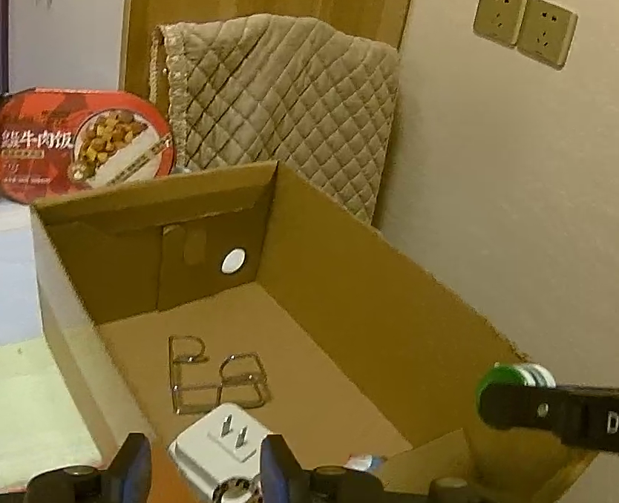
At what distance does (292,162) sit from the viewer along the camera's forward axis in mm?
842

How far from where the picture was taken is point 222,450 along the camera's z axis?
0.336m

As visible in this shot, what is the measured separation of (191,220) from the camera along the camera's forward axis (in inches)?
17.48

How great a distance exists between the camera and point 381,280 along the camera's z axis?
41.0 cm

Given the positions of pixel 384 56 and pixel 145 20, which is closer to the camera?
pixel 145 20

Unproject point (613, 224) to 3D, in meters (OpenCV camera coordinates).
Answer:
(0.449, -0.050, 0.729)

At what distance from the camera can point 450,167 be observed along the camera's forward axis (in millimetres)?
942

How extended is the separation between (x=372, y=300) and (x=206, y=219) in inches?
5.92

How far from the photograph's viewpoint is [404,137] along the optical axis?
3.310 ft

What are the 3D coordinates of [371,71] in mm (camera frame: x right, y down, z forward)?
(105, -285, 851)

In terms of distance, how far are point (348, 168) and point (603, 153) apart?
0.413 meters

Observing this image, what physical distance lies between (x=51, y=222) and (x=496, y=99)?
2.361 feet

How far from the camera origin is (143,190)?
39.7 centimetres

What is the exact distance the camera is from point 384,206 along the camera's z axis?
3.531ft

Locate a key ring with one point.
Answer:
(232, 496)

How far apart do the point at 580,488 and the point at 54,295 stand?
0.873 meters

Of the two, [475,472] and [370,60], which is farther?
[370,60]

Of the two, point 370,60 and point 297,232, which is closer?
point 297,232
